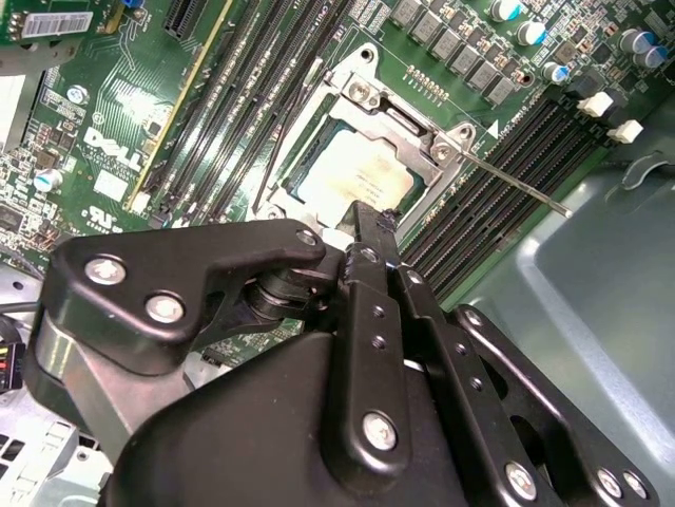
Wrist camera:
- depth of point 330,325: 10.3 centimetres
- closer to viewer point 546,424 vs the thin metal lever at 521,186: point 546,424
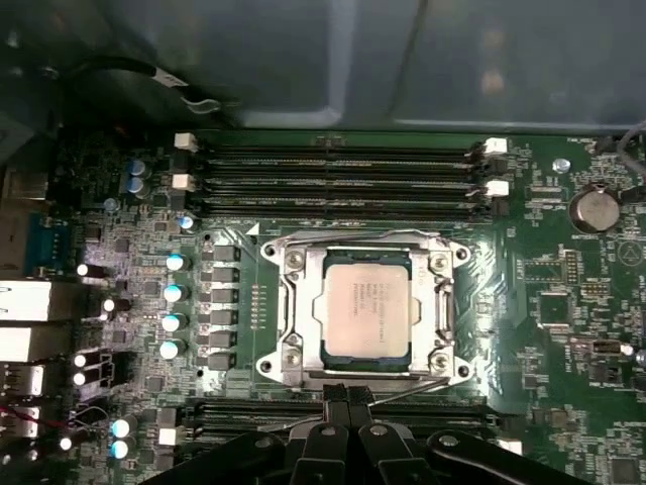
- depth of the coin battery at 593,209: 19.3 centimetres
